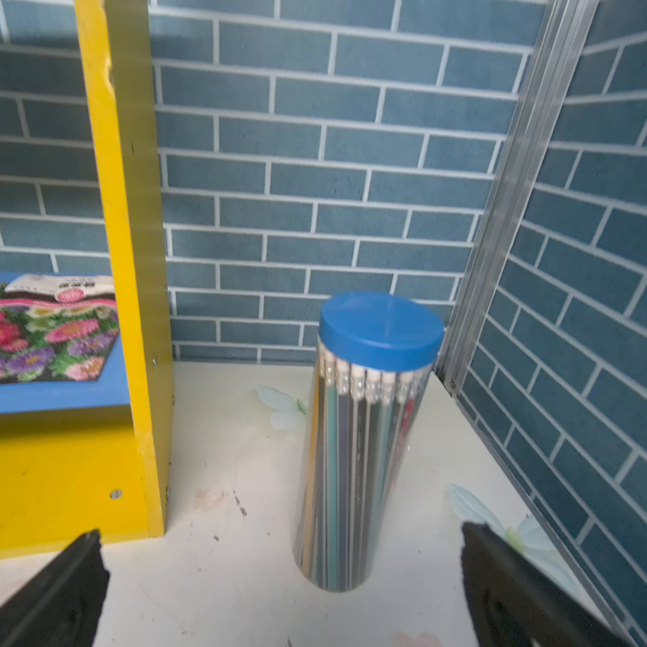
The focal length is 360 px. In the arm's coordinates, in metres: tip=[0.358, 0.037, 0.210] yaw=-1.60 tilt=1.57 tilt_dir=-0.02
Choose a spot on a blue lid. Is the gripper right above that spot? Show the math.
Blue lid: at (381, 329)
Spot straight below the gripper: below the picture
Gap right in the picture ≈ 0.056 m
Gap up in the picture ≈ 0.112 m
Picture right, in the arm's axes = (cos(yaw), sin(yaw)) = (cos(-1.60), sin(-1.60)) = (-0.029, -1.000)
Picture up, in the arm's axes = (-sin(yaw), cos(yaw)) = (1.000, -0.029)
Move = gap right * picture right + gap up * picture up = 0.056 * (-0.029, -1.000) + 0.112 * (1.000, -0.029) = (0.110, -0.059) m
Goal = tip + move = (0.358, 0.037) + (0.110, -0.059) = (0.468, -0.022) m
Length of the move = sqrt(0.110^2 + (-0.059)^2) = 0.125 m
Lined up (within 0.02 m)? 0.125 >= 0.02, so no
